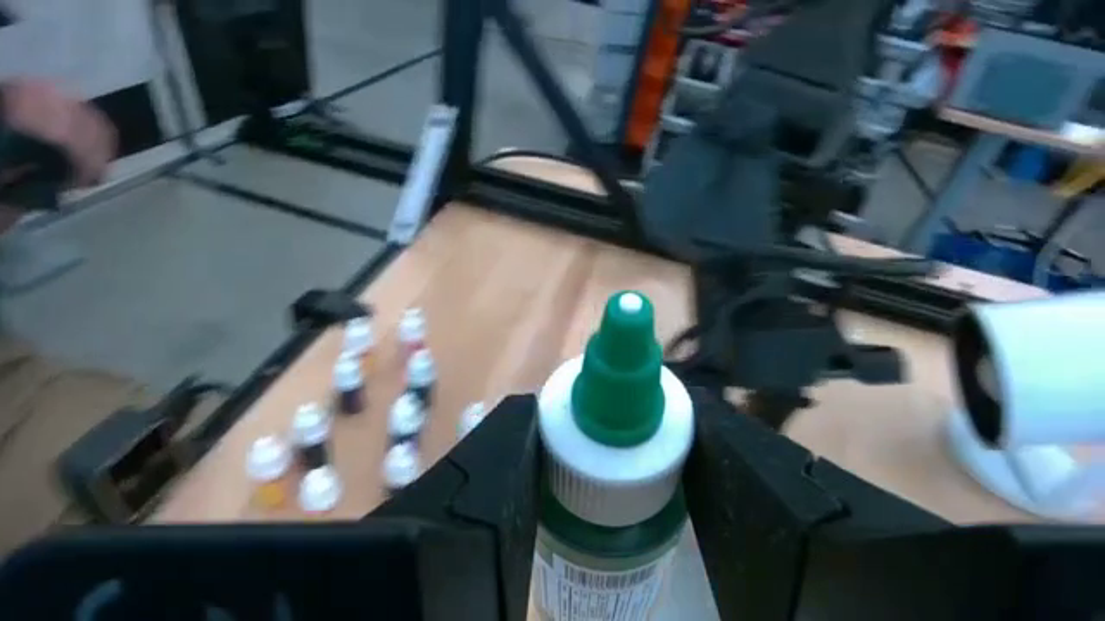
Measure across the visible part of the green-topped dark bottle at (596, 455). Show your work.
Actual size ≈ 2.1 cm
Opposite edges: (546, 454), (684, 459)
Size in pixels = √((684 - 546)² + (459 - 454)²) = 138 px
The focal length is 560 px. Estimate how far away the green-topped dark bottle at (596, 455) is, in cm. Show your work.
Depth = focal length × actual size / size in pixels = 560 × 2.1 / 138 = 8.5 cm
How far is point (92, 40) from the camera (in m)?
1.798
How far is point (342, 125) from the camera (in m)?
0.702
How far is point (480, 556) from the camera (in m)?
0.057
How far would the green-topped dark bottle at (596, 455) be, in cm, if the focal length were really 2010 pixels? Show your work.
Depth = focal length × actual size / size in pixels = 2010 × 2.1 / 138 = 30.6 cm
